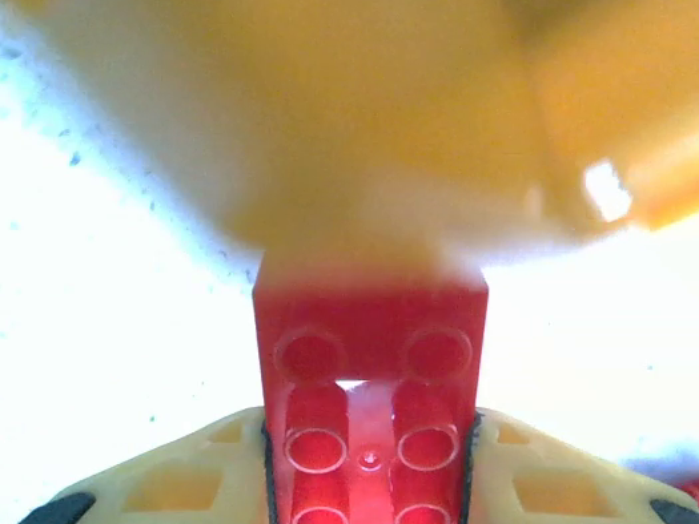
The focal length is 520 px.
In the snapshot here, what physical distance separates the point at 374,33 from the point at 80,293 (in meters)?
0.12

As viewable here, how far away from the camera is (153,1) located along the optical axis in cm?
10.0

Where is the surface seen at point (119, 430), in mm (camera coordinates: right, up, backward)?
(-85, -62, -194)

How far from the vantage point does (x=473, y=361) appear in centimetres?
7.7

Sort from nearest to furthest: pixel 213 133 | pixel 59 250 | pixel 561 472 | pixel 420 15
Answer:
pixel 561 472
pixel 420 15
pixel 213 133
pixel 59 250

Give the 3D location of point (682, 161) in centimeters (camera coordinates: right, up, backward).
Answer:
(6.0, 1.8, -9.0)

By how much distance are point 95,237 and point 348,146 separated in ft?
0.26

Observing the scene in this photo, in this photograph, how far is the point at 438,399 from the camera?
7.8 cm

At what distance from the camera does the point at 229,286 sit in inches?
5.42

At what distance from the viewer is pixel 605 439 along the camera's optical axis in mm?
133

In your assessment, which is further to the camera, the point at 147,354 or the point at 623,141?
the point at 147,354

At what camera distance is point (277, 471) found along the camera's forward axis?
2.70 inches

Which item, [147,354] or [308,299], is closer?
[308,299]

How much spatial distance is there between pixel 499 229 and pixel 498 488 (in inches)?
2.24

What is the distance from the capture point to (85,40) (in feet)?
0.35

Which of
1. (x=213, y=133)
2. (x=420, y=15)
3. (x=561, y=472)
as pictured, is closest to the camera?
(x=561, y=472)

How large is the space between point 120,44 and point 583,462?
0.373ft

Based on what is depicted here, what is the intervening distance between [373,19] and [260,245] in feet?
0.19

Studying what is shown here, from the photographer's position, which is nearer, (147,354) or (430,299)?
(430,299)

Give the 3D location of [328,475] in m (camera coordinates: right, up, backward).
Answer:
(-0.003, -0.033, -0.082)

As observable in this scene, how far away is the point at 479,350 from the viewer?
77 millimetres

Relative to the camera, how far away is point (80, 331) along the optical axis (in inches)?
6.56
